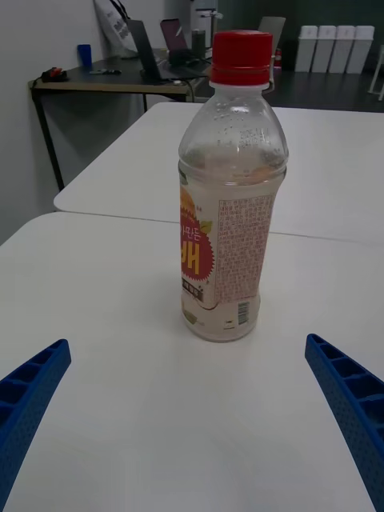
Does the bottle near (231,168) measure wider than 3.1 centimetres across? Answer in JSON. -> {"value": true}
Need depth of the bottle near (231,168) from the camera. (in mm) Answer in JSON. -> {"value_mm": 170}
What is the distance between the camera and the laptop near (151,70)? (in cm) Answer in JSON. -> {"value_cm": 155}
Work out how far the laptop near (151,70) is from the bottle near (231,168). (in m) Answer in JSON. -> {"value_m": 1.65}
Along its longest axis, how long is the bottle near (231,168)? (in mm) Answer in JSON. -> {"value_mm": 206}
